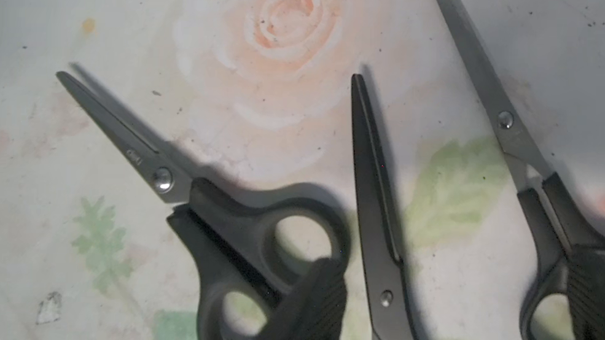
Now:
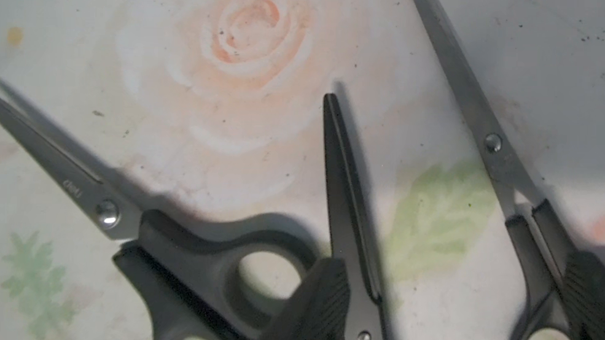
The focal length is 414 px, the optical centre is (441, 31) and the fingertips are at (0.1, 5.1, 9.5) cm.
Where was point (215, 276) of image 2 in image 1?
[255, 237]
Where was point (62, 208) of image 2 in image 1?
[125, 175]
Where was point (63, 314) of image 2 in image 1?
[123, 270]
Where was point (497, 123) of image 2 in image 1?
[509, 102]
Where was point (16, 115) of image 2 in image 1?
[89, 94]
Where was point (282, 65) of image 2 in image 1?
[315, 50]
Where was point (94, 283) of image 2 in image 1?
[150, 244]
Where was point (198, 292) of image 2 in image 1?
[240, 251]
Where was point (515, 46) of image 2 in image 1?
[526, 31]
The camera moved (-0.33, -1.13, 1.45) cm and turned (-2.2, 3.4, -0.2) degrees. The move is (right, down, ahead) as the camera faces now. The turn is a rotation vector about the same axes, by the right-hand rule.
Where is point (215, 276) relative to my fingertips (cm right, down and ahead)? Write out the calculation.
In image 1: (255, 237)
Lens distortion: small
With the camera's turn undone = (255, 237) rotated by (2.2, -3.4, 0.2) degrees = (228, 222)
Parallax in y = 222 - 276 = -54 px
Pixels from centre = 222 - 31 = 191 px
Depth = (focal length * move down - pixels from centre * move ahead) / parallax = (414 * (-1.13) - 191 * 1.45) / (-54) = (-467.82 - 276.95) / (-54) = -744.77 / (-54) = 13.8 cm
Right of the camera ~ -7.6 cm
Down from the camera ~ 7.6 cm
Offset = (right, down, depth) - fingertips = (-7.6, 7.6, 13.8) - (0.1, 5.1, 9.5) = (-7.7, 2.5, 4.3) cm
Between the fingers? no
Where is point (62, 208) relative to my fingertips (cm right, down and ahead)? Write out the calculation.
In image 1: (125, 175)
Lens distortion: small
With the camera's turn undone = (125, 175) rotated by (2.2, -3.4, 0.2) degrees = (88, 163)
Parallax in y = 163 - 208 = -45 px
Pixels from centre = 163 - 31 = 132 px
Depth = (focal length * move down - pixels from centre * move ahead) / parallax = (414 * (-1.13) - 132 * 1.45) / (-45) = (-467.82 - 191.4) / (-45) = -659.22 / (-45) = 14.6 cm
Right of the camera ~ -13.4 cm
Down from the camera ~ 5.8 cm
Offset = (right, down, depth) - fingertips = (-13.4, 5.8, 14.6) - (0.1, 5.1, 9.5) = (-13.5, 0.7, 5.1) cm
Between the fingers? no
